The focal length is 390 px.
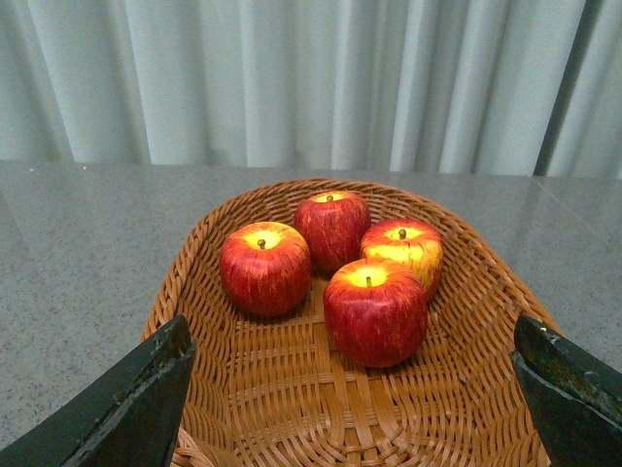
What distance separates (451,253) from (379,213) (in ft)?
0.31

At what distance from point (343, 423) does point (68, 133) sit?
644 millimetres

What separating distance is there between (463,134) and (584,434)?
0.61 metres

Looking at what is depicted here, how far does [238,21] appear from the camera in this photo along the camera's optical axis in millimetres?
546

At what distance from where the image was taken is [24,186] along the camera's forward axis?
1.865 ft

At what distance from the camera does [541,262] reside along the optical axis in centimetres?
41.0

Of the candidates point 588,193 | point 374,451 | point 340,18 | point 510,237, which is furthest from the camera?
point 588,193

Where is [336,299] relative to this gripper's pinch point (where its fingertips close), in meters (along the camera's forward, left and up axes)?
(0.153, -0.008, -0.018)

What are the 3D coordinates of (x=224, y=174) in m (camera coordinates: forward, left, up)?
(0.617, 0.138, 0.103)

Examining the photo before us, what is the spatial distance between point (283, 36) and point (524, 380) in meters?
0.58

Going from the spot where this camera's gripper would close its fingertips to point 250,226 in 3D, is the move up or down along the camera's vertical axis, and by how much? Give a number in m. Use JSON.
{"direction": "up", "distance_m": 0.032}

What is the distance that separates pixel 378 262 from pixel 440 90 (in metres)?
0.45

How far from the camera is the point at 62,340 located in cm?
30.2

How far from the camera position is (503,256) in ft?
1.37

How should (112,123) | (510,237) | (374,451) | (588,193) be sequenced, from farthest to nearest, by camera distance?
(112,123), (588,193), (510,237), (374,451)

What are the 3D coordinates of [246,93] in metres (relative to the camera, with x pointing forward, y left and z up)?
(0.587, 0.098, 0.221)

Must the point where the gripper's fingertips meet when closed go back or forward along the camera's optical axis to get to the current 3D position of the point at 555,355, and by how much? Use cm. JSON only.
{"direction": "back", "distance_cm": 1.8}

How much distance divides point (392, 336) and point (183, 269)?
5.94 inches

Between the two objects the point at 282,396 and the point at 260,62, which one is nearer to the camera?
the point at 282,396

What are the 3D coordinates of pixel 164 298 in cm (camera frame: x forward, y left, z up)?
(24.7, 9.3, -3.8)

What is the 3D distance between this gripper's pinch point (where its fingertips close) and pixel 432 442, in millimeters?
168

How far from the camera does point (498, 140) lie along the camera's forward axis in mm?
638

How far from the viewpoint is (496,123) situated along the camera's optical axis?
2.060 feet

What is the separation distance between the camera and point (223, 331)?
0.29 meters

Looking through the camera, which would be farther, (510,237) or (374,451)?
(510,237)

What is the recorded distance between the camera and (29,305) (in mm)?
337

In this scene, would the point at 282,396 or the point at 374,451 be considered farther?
the point at 282,396
